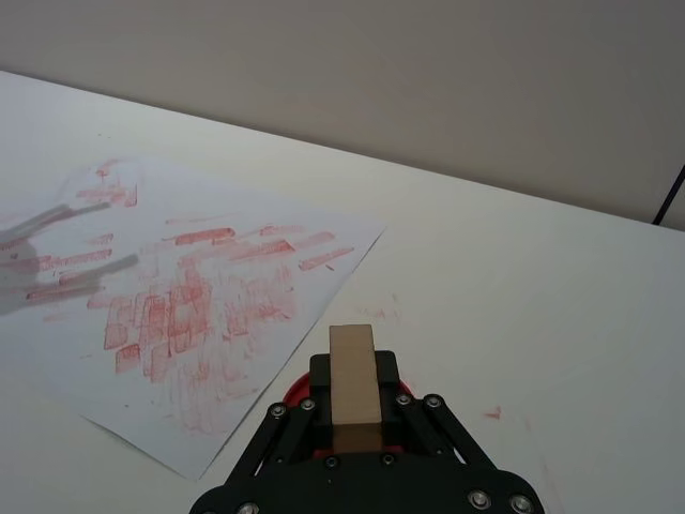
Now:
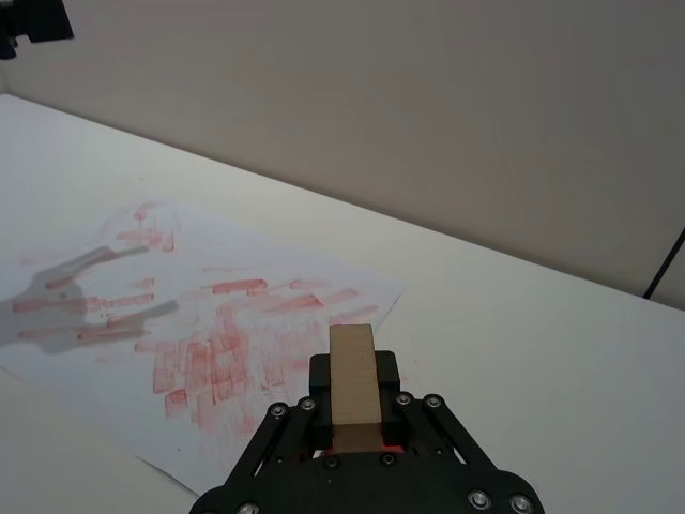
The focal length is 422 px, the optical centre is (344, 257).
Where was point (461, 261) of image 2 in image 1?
[450, 198]
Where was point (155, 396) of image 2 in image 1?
[106, 353]
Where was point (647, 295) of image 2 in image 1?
[657, 220]
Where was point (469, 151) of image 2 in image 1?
[453, 74]
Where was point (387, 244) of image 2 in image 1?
[369, 185]
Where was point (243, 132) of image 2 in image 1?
[212, 79]
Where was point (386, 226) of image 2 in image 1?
[368, 167]
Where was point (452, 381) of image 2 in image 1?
[435, 321]
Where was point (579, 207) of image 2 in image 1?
[578, 127]
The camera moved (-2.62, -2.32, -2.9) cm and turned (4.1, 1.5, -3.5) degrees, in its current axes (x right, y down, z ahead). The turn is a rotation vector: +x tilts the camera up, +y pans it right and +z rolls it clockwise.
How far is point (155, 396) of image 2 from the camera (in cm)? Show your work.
Same point in image 1: (106, 353)
Lens distortion: small
Without the rotation = (106, 353) rotated by (-4.1, -1.5, 3.5) degrees = (80, 371)
Parallax in x = 80 − 155 = -75 px
Pixels from centre = 80 − 344 = -264 px
Depth = (focal length × move right − pixels from centre × move ahead) / parallax = (422 × (-2.62) − (-264) × (-2.9)) / (-75) = (-1105.64 − 765.6) / (-75) = -1871.24 / (-75) = 24.9 cm
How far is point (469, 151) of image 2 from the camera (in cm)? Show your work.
Same point in image 1: (453, 74)
Lens distortion: small
Without the rotation = (453, 74) rotated by (-4.1, -1.5, 3.5) degrees = (448, 116)
Parallax in y = 116 − 151 = -35 px
Pixels from centre = 116 − 257 = -141 px
Depth = (focal length × move down − pixels from centre × move ahead) / parallax = (422 × (-2.32) − (-141) × (-2.9)) / (-35) = (-979.04 − 408.9) / (-35) = -1387.94 / (-35) = 39.7 cm
